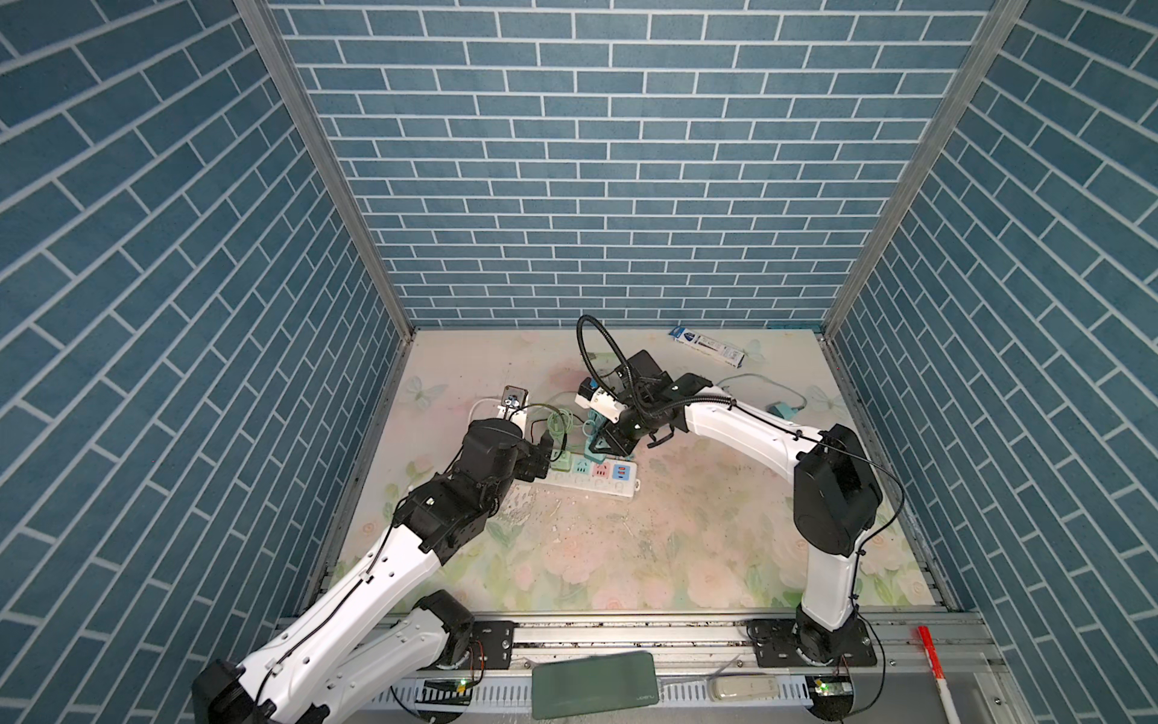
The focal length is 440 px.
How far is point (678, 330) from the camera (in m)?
1.230
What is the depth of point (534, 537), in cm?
87.6
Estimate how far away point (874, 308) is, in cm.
108.4
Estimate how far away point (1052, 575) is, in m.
0.654
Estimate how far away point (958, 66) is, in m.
0.794
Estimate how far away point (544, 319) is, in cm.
125.6
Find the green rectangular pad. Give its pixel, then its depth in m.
(599, 684), 0.706 m
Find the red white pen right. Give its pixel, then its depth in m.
(924, 631), 0.760 m
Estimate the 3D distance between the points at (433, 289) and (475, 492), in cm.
78.8
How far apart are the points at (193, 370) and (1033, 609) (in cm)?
128.6
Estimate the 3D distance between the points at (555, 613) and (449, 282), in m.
0.818
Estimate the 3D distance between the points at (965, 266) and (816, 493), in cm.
63.0
